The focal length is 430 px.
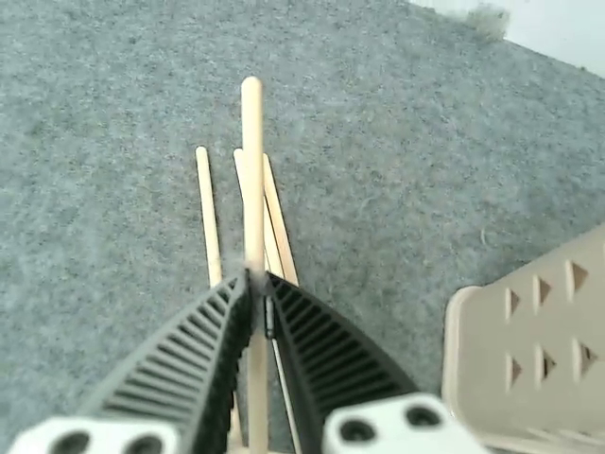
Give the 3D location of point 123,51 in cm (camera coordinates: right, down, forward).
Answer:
(-9.8, -9.7, 23.7)

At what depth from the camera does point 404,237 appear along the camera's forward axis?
0.225 m

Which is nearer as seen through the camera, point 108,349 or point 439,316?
point 108,349

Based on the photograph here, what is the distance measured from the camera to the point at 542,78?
11.93 inches

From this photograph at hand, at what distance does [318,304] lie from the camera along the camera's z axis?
0.368 feet

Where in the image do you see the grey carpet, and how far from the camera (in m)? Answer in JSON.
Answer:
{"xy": [104, 114], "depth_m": 0.218}

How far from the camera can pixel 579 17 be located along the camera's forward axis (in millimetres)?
295

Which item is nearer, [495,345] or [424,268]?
[495,345]

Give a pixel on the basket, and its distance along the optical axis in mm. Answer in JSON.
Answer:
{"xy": [528, 349], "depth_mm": 152}

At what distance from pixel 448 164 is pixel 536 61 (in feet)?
0.426

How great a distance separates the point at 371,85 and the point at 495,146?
8.6 centimetres

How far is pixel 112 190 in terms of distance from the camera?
20.1 cm

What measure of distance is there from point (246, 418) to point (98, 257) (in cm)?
9.3

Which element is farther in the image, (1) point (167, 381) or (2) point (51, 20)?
(2) point (51, 20)

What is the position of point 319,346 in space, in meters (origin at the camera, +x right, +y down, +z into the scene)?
(0.004, 0.027, 0.097)

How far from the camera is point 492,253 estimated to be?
0.763ft

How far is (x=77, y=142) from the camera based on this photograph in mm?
208

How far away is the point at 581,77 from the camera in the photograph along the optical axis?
12.36 inches

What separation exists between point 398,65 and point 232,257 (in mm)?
172
